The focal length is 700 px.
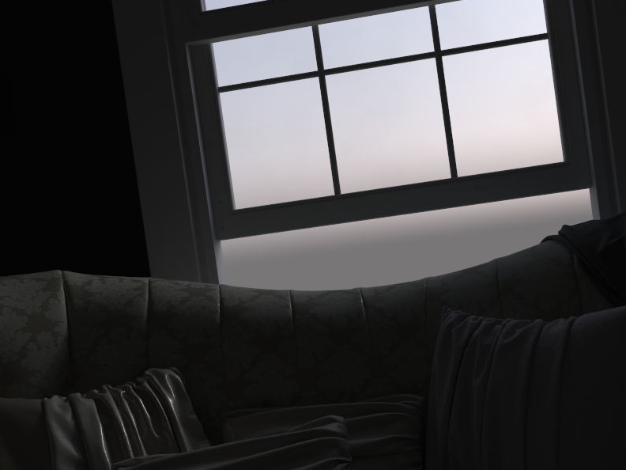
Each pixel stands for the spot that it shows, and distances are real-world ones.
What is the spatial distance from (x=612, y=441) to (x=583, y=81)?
1397mm

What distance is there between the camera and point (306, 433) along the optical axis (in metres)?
1.59

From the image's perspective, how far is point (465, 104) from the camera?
2.52 meters

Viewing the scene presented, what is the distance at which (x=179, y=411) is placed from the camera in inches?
71.2

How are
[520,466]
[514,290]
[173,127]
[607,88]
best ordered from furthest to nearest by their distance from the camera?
[173,127] → [607,88] → [514,290] → [520,466]

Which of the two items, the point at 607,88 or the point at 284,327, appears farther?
the point at 607,88

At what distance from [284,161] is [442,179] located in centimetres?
58

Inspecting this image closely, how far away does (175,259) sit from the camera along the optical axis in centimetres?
256

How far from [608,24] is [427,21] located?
0.62 m

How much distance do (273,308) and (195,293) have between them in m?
0.24

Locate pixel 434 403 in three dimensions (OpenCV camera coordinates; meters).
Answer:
(0.31, 0.42, 1.73)

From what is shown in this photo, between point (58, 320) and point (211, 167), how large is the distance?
0.91m

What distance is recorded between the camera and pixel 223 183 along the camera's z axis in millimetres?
2623

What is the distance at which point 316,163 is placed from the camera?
8.53 ft

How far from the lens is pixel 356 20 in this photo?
102 inches

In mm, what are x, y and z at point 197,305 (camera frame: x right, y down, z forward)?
(-334, 203, 2037)

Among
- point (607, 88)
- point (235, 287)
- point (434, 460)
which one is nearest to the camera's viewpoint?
point (434, 460)

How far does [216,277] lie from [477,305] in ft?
3.43

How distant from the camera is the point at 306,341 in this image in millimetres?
1946

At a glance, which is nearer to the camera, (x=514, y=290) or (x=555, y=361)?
(x=555, y=361)

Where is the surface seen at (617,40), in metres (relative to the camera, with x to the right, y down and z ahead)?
(1.02, -0.65, 2.34)

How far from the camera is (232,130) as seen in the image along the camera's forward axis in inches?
104
